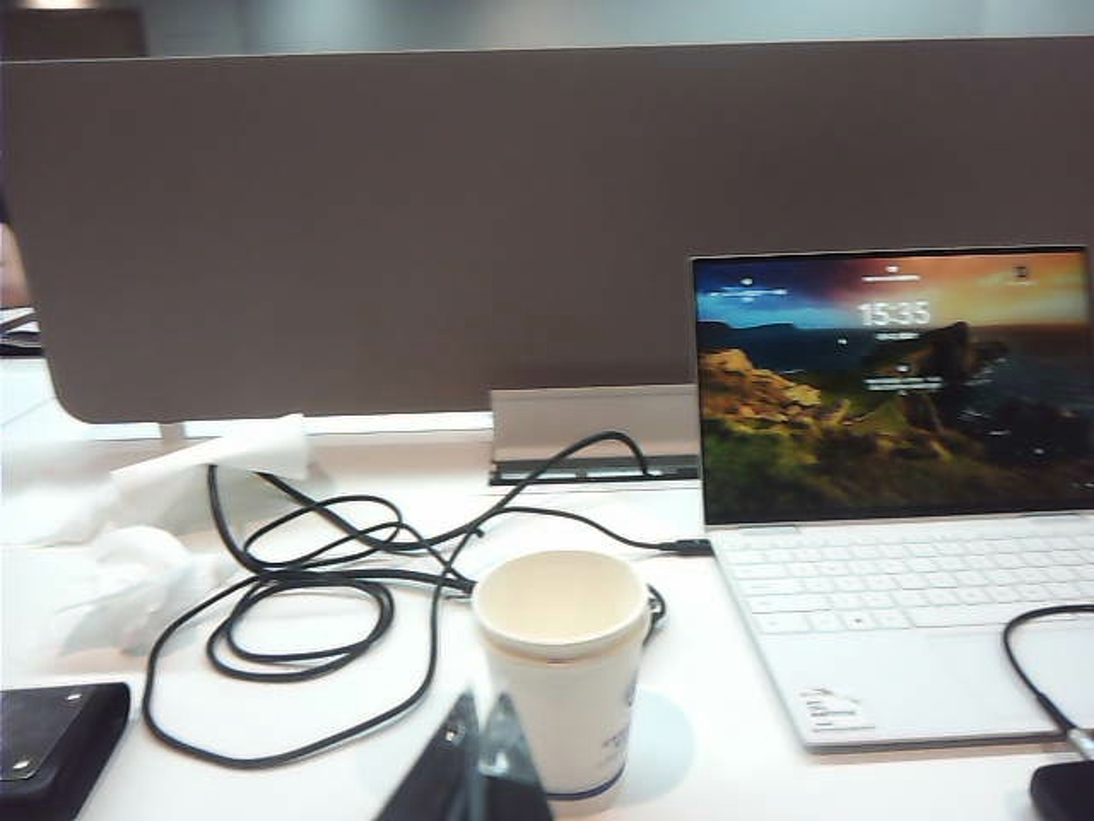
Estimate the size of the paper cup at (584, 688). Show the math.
True size ≈ 10.0 cm
Opposite edges: (547, 553), (611, 785)
Size in the image = √((611 − 547)² + (785 − 553)²) = 241 px
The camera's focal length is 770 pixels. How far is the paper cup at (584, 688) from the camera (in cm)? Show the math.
Distance = focal length × true size / size in the image = 770 × 10.0 / 241 = 32.0 cm
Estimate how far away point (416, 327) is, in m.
0.729
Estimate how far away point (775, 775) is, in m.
0.351
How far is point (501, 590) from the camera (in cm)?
33.7
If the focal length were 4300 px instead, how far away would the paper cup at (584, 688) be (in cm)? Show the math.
Distance = focal length × true size / size in the image = 4300 × 10.0 / 241 = 178.4 cm
